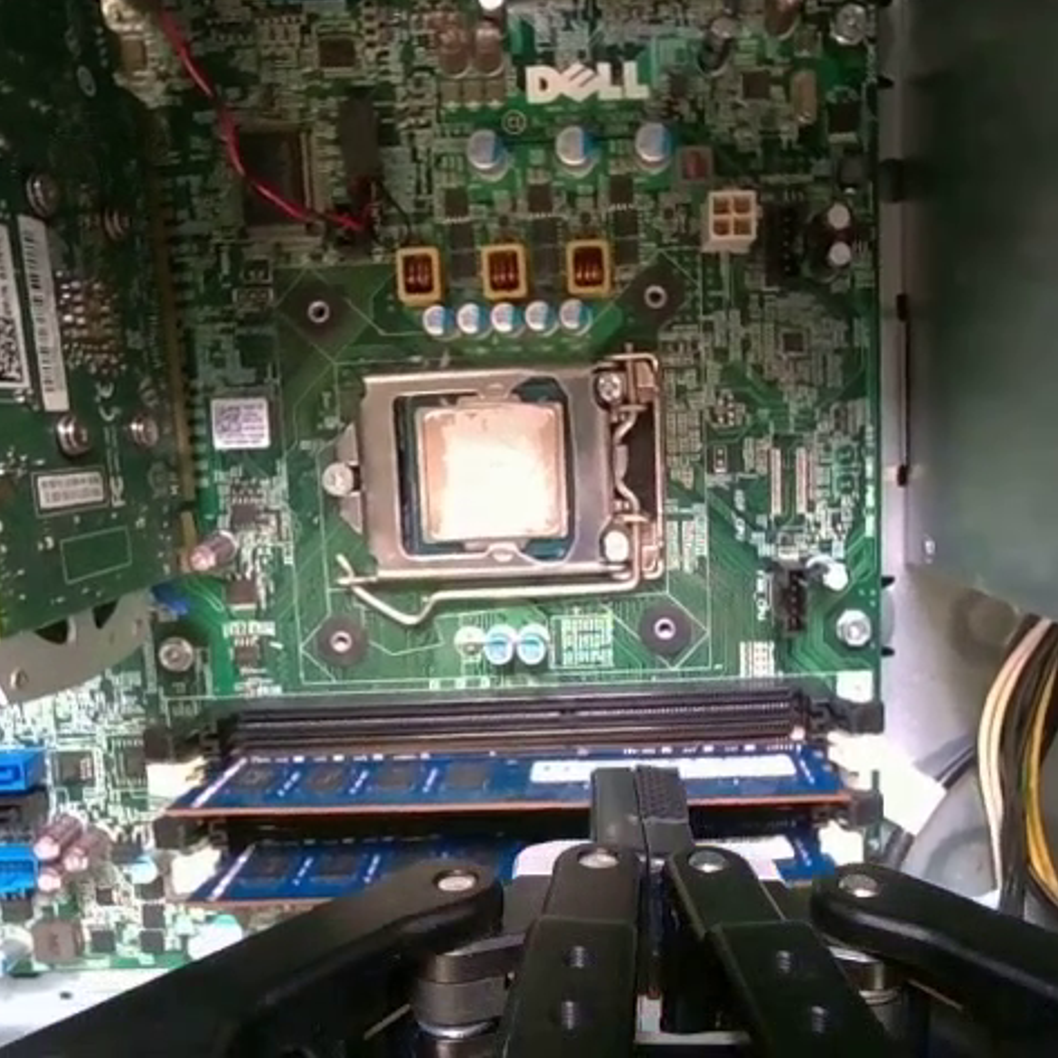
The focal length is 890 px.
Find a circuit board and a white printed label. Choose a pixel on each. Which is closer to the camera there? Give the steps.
Circuit board: pixel (300, 314), depth ≈ 19.7 cm
White printed label: pixel (32, 231), depth ≈ 14.6 cm
Comparison: 14.6 < 19.7
Closer: white printed label
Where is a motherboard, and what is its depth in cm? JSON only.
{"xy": [439, 320], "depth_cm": 19.0}
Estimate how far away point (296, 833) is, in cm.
19.5
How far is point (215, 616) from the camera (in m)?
0.205
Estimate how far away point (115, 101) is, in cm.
17.5
